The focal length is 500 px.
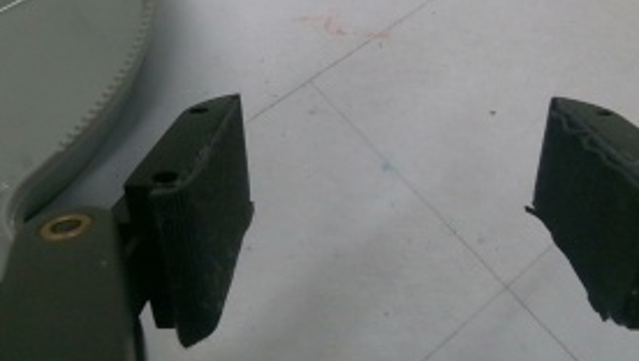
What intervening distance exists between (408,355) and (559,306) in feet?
0.139

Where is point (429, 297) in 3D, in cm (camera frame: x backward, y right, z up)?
(-13.5, 3.0, -3.2)

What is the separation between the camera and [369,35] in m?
0.178

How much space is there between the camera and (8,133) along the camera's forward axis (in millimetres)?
176

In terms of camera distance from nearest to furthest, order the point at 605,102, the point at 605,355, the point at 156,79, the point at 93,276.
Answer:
the point at 93,276, the point at 605,355, the point at 605,102, the point at 156,79

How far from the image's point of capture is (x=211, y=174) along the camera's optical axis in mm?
89

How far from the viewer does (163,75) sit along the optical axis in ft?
0.593

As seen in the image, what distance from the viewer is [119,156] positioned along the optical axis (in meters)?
0.167

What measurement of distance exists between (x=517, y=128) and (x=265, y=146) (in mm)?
80

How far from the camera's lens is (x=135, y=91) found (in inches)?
7.04

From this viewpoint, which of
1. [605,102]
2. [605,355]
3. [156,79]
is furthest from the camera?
[156,79]

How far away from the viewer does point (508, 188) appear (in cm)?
14.5

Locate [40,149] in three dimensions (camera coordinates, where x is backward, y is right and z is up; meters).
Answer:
(-0.172, -0.091, 0.010)

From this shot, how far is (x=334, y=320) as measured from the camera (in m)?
0.135

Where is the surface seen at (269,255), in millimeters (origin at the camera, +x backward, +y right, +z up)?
(-145, -14, -22)

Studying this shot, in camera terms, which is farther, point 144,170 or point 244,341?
point 244,341

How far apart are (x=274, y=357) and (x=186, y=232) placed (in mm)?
65

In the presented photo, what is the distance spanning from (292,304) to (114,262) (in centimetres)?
7.4

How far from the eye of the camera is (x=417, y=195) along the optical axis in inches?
5.83

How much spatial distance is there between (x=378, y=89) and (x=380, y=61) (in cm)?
1.2

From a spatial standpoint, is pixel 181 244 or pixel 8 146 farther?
pixel 8 146

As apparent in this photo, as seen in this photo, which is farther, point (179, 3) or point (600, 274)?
point (179, 3)

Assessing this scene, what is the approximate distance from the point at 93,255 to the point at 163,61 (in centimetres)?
12.6
